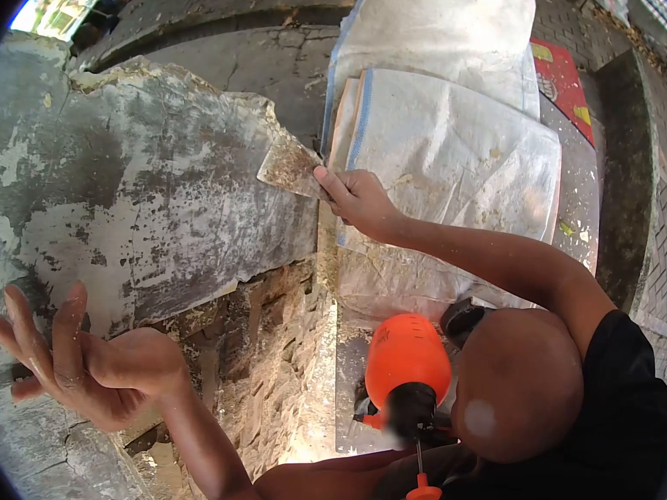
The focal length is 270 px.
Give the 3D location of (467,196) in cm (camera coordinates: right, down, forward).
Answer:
(24.6, -9.9, 44.3)

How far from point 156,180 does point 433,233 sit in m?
0.29

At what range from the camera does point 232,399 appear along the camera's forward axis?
0.38 metres

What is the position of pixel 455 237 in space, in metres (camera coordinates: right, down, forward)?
(0.140, -0.015, 0.285)

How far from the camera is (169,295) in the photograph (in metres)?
0.19

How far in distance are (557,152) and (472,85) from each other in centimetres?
23.2

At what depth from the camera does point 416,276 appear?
1.720 feet

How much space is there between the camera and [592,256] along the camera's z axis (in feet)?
1.32

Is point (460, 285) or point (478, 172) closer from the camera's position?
point (478, 172)

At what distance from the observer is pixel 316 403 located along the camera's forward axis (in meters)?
1.28

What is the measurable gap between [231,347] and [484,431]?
348mm

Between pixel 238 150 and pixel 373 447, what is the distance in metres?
0.73

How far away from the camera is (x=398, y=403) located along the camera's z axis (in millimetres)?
290

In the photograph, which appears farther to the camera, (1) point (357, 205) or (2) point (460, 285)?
(2) point (460, 285)

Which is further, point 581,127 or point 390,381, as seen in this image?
point 581,127

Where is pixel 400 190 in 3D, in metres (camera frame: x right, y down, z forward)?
(0.124, -0.113, 0.481)

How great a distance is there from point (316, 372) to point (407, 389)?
106.8 centimetres

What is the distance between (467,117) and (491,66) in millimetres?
191

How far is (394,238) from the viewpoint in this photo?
0.33m

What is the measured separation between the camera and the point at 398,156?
45.1 centimetres

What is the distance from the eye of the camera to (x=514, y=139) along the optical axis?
0.39 metres
